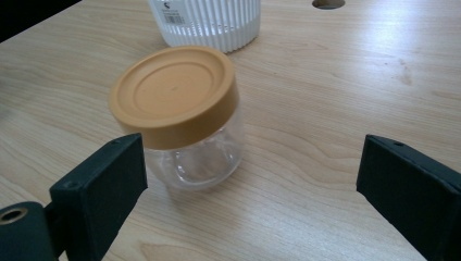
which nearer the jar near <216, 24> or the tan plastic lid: The tan plastic lid
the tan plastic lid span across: 7.2 centimeters
